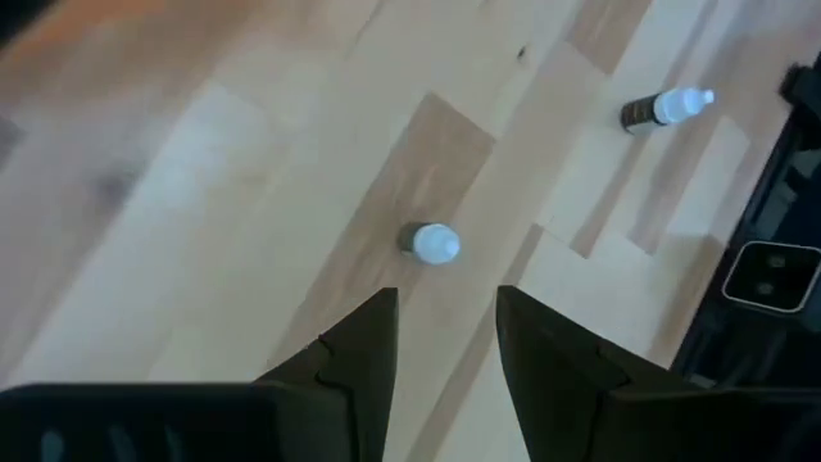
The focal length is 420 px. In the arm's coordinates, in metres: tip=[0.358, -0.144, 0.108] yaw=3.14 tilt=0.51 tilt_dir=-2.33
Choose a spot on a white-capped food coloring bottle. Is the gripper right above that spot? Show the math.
White-capped food coloring bottle: at (435, 241)
Where the gripper would land: (357, 276)
Error right in the image: about 0.025 m
Error up in the image: about 0.018 m
Image right, in the arm's axes = (cos(yaw), sin(yaw)) = (cos(3.14), sin(3.14)) = (-1.000, 0.002)
Image up, in the arm's axes = (-sin(yaw), cos(yaw)) = (-0.002, -1.000)
Move = error right * image right + error up * image up = 0.025 * (-1.000, 0.002) + 0.018 * (-0.002, -1.000) = (-0.025, -0.018) m
Target = tip + move = (0.358, -0.144) + (-0.025, -0.018) = (0.333, -0.162) m
Length of the move = sqrt((-0.025)^2 + (-0.018)^2) = 0.031 m
Lined up (within 0.02 m)? 0.031 >= 0.02, so no
